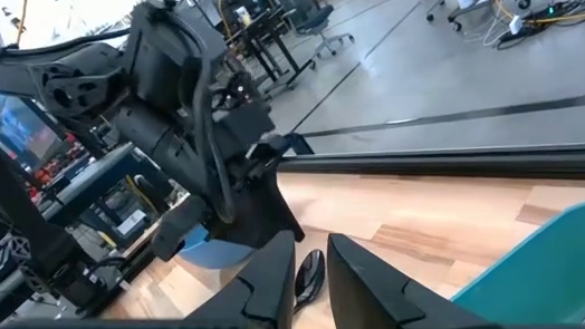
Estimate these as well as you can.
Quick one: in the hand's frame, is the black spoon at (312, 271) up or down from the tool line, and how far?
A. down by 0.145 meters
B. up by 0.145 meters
A
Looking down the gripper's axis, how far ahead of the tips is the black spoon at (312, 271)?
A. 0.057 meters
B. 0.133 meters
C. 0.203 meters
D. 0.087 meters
C
